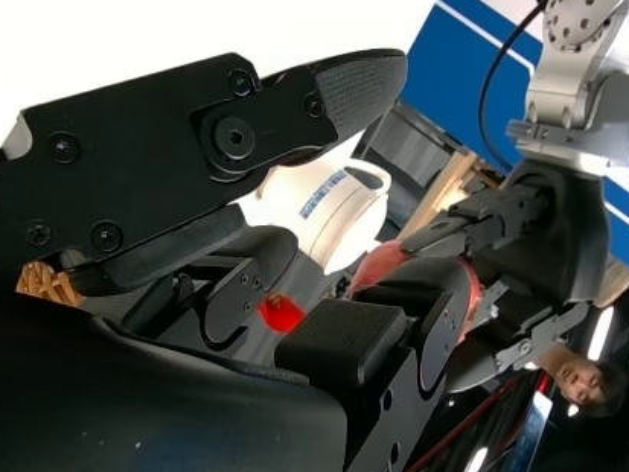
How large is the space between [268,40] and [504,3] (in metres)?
0.841

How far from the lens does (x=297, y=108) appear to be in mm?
91

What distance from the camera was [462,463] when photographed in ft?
12.796

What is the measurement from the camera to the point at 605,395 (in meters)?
1.590

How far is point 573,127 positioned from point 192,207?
308mm

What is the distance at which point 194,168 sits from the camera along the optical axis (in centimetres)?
8.2

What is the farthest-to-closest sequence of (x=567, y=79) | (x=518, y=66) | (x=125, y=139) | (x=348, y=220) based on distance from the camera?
(x=518, y=66) > (x=348, y=220) > (x=567, y=79) > (x=125, y=139)

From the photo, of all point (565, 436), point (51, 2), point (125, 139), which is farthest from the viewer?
point (565, 436)

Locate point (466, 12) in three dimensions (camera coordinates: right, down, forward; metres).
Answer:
(0.294, -0.430, 1.143)

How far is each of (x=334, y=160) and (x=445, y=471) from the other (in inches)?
152.01

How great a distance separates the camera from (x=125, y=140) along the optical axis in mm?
76

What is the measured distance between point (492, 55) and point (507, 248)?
2.825ft

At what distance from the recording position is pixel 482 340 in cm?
35.4

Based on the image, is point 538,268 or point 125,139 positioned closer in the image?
point 125,139

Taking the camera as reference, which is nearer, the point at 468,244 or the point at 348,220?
the point at 468,244

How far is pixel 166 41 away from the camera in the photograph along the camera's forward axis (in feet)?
1.001

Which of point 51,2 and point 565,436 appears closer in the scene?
point 51,2

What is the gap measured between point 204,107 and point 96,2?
0.209 metres

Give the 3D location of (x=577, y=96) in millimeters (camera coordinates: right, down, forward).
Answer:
(147, -78, 328)

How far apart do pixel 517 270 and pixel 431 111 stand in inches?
37.41

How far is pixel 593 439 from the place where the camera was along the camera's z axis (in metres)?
3.253

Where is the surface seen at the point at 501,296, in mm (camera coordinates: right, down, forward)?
(126, 41, 398)

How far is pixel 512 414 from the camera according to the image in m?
3.896
